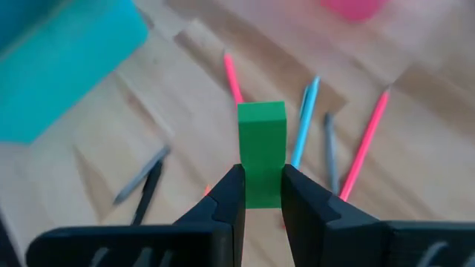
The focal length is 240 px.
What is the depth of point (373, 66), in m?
0.273
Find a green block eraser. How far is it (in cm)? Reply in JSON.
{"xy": [261, 141], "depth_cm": 9.7}
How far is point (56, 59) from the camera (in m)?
0.276
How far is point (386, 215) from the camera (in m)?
0.229
